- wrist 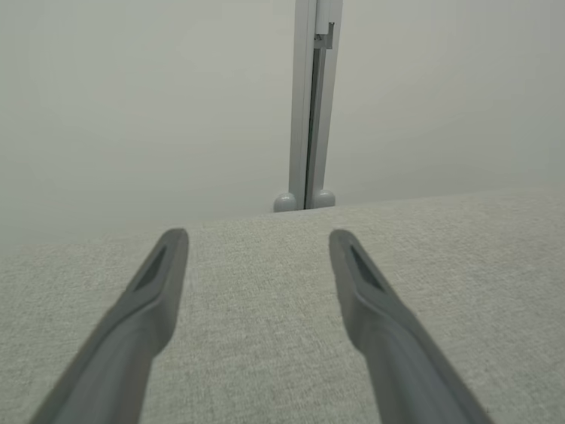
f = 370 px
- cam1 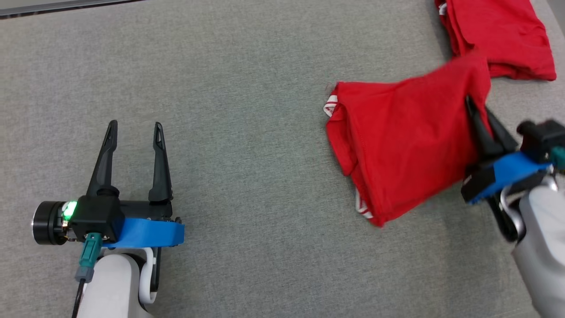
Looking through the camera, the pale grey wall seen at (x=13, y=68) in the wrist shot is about 18 in away.
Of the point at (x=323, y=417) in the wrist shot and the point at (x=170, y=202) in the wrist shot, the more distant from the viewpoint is the point at (x=170, y=202) in the wrist shot.
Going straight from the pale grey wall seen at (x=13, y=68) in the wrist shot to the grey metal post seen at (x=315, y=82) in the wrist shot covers 17 in.
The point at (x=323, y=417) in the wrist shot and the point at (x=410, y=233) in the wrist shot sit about 7 in from each other.
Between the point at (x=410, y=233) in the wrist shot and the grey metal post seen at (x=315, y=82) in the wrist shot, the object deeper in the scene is the grey metal post seen at (x=315, y=82) in the wrist shot.
